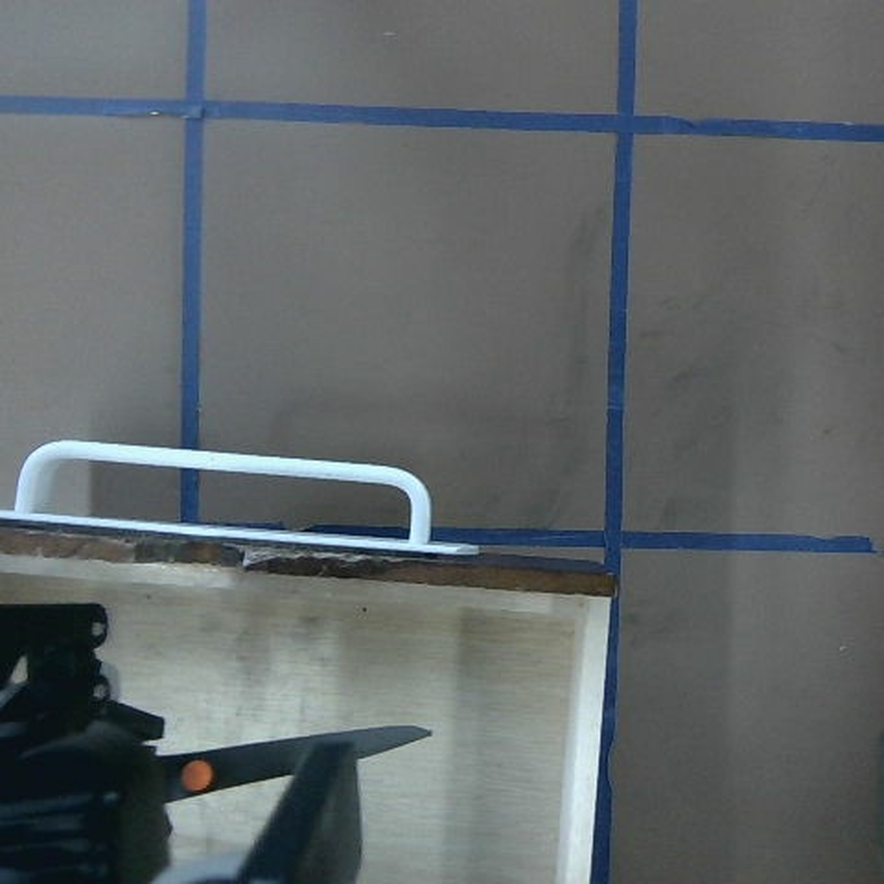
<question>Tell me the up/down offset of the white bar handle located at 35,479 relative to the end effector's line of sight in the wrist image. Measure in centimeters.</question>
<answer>Up 2.6 cm</answer>
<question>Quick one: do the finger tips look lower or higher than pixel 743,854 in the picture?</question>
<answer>Higher</answer>
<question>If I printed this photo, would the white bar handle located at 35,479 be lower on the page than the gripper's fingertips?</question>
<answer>No</answer>
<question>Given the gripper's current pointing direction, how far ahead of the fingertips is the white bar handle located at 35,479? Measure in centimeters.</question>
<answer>~19.1 cm</answer>
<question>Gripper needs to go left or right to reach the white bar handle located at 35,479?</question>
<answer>Left</answer>
